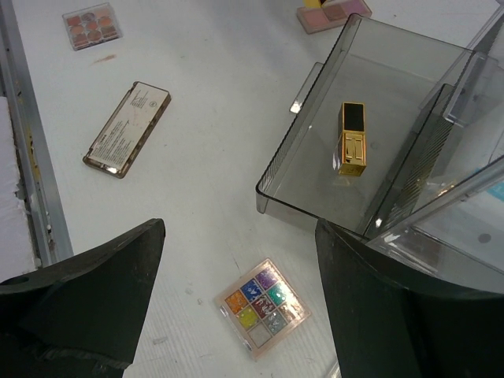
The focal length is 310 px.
On the horizontal axis of the image, the pink palette at [331, 16] is positioned relative to the gripper on the right.
the pink palette at [331, 16] is the destination; in depth from the camera, the multicolour palette at [261, 305] goes farther
From the camera's view, the multicolour palette at [261, 305] is located, with respect to the hand, on the right.
